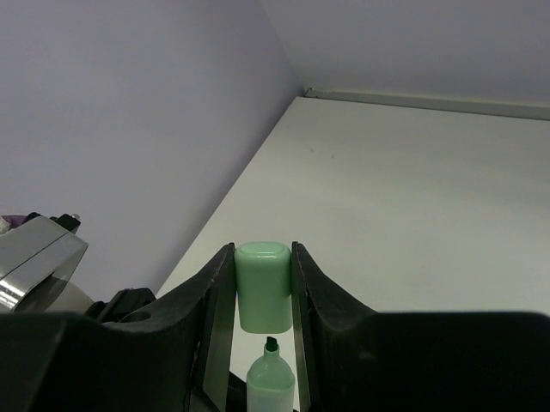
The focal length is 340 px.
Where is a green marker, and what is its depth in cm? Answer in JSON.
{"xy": [262, 262], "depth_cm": 13.8}
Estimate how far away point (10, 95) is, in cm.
43.0
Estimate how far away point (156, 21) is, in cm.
52.8
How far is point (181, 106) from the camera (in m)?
0.599
